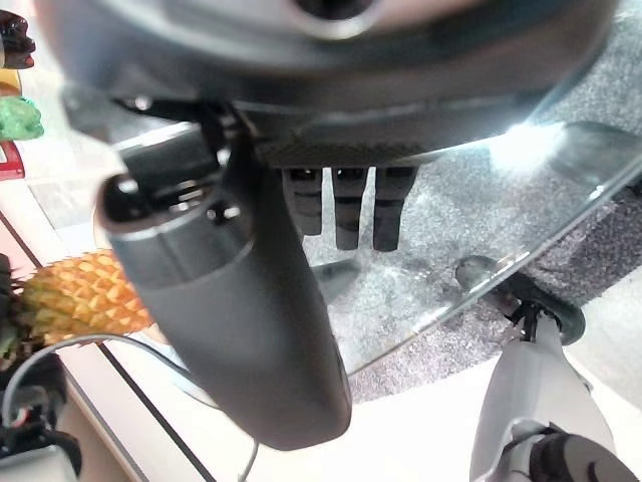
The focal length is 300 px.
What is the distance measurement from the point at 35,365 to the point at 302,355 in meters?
0.280

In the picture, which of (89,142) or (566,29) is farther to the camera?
(89,142)

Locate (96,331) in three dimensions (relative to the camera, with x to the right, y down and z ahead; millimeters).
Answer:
(-202, 75, 280)

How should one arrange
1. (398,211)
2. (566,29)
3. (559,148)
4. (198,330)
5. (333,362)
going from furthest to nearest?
1. (559,148)
2. (398,211)
3. (333,362)
4. (198,330)
5. (566,29)

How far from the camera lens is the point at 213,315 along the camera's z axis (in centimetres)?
6.1

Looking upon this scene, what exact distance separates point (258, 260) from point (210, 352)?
0.025 m

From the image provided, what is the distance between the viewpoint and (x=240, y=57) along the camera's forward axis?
46 mm

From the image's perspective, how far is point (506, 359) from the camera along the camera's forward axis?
33.8cm

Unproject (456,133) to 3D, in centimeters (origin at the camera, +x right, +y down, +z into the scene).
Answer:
(2.7, -2.2, 5.7)

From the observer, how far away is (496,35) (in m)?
0.044

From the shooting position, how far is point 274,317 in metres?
0.067

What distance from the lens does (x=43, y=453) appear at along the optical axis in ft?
0.673

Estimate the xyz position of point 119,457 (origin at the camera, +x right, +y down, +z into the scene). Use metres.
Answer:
(-0.974, 1.029, 1.501)

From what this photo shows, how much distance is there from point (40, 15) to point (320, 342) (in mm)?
82

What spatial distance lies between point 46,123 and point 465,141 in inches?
23.19

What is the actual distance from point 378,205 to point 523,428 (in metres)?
0.236

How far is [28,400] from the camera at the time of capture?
23.0cm

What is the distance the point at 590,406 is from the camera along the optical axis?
0.876ft

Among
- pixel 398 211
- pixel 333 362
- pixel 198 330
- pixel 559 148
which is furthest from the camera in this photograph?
pixel 559 148

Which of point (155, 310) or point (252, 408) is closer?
point (155, 310)

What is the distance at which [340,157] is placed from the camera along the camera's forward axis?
0.215ft
